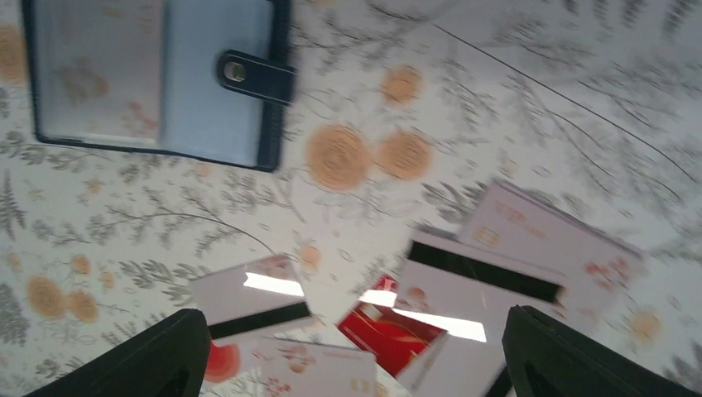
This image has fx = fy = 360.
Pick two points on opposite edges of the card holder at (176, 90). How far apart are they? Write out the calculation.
Real size ≈ 14.3 cm
Opposite edges: (31, 86), (293, 86)
Size in pixels = 293 − 31 = 262 px
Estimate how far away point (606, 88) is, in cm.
17.3
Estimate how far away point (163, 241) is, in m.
0.26
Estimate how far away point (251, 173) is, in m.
0.23
